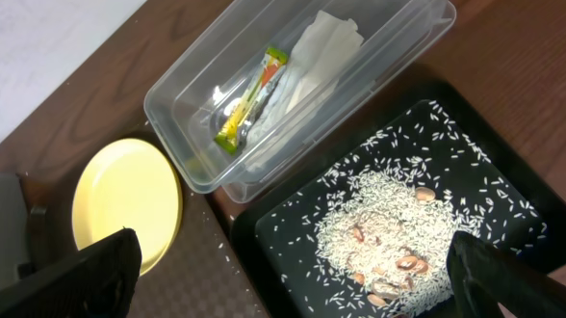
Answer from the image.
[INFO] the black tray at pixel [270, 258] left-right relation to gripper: left
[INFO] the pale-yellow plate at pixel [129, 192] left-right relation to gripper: left
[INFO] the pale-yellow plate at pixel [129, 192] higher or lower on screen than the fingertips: higher
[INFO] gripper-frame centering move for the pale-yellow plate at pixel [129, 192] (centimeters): 22.7 to the left; 17.2 down
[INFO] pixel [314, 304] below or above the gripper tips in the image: below
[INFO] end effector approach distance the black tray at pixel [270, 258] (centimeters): 19.7
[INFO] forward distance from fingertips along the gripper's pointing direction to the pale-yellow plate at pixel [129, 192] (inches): 11.6
